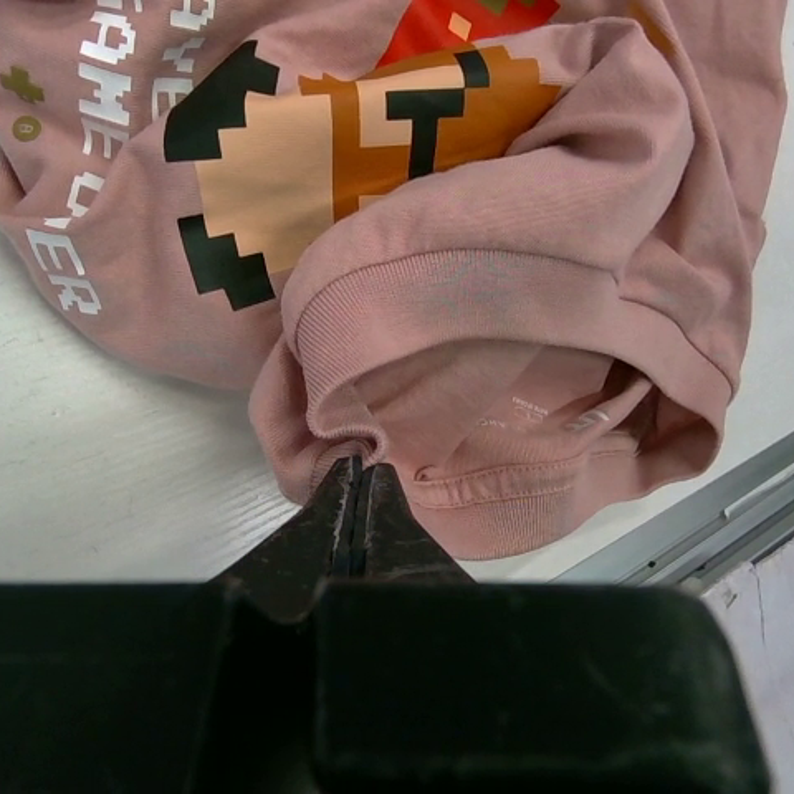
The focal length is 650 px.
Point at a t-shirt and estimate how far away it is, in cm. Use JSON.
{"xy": [535, 315], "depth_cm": 17.9}
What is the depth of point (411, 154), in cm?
17.8
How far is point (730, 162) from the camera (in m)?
0.275
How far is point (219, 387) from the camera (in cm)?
21.4
